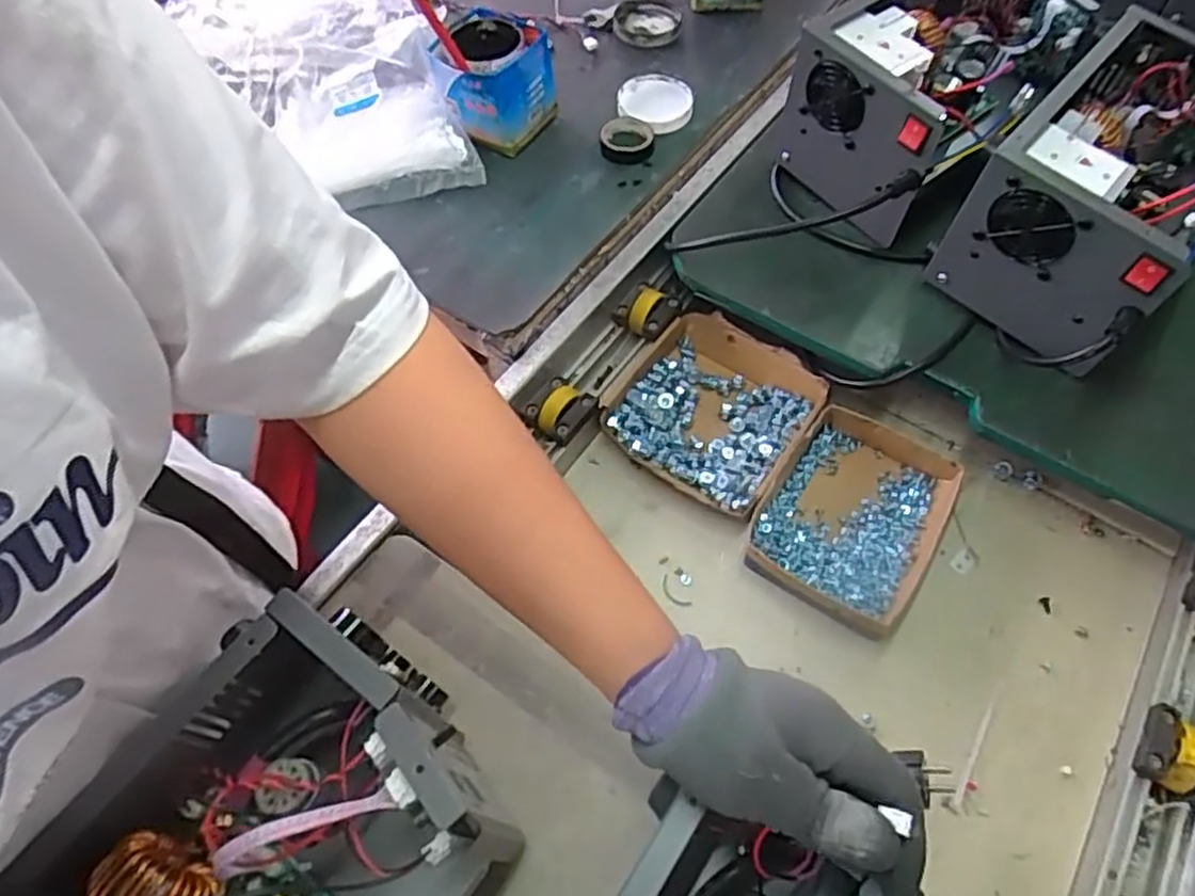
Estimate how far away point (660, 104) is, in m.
0.875
